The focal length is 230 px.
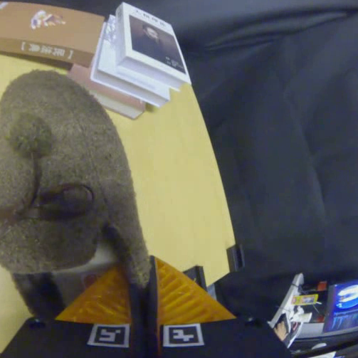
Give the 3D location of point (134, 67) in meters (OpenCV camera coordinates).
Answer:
(-0.074, -0.233, 0.373)

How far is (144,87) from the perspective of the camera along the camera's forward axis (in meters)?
0.398

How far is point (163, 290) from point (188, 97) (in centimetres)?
63.5

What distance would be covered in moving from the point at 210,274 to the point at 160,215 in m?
0.198

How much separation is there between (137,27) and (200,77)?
64.4 centimetres

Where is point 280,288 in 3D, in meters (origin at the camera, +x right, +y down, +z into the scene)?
(0.546, 0.642, 1.011)

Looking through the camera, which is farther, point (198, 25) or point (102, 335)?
point (198, 25)

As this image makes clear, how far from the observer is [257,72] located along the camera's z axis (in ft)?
2.931

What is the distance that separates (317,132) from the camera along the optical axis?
81.4cm

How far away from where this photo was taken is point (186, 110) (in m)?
0.608

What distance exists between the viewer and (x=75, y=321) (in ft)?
0.227

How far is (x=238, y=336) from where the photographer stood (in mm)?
61

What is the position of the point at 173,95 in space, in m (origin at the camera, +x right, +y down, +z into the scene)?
(-0.008, -0.257, 0.595)

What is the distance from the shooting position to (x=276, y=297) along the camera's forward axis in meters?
1.025

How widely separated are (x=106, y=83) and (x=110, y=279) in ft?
1.248

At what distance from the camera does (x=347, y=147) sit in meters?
0.741

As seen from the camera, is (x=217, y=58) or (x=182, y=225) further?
(x=217, y=58)

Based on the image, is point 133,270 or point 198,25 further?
point 198,25

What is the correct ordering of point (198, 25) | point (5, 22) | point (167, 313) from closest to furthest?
1. point (167, 313)
2. point (5, 22)
3. point (198, 25)

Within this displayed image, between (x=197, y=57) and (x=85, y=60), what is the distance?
0.675 metres

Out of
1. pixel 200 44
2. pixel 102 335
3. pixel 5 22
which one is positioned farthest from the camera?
pixel 200 44

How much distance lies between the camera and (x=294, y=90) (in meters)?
0.826

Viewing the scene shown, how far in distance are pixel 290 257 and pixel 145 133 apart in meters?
0.944
